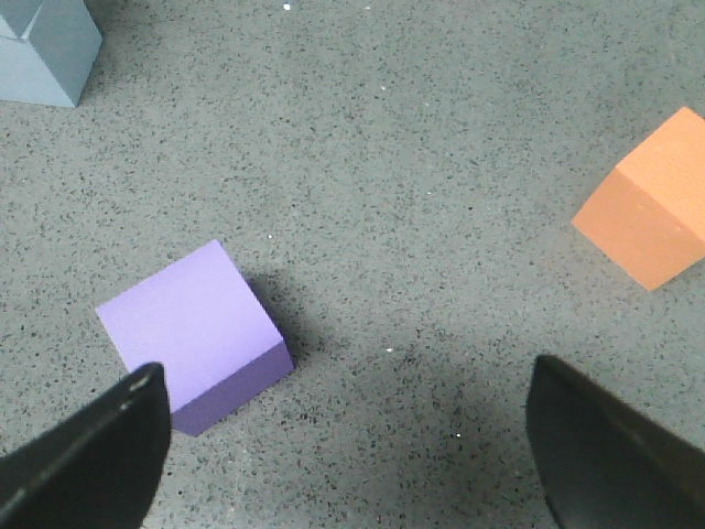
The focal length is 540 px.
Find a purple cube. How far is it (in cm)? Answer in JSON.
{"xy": [193, 331], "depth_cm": 23.8}
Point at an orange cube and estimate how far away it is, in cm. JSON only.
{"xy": [650, 204], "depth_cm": 27.1}
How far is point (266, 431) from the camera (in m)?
0.28
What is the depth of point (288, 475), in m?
0.27
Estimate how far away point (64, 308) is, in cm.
30.1
